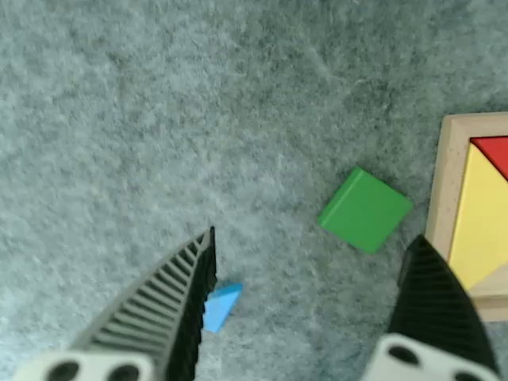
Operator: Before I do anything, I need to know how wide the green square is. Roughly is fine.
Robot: Around 3 cm.
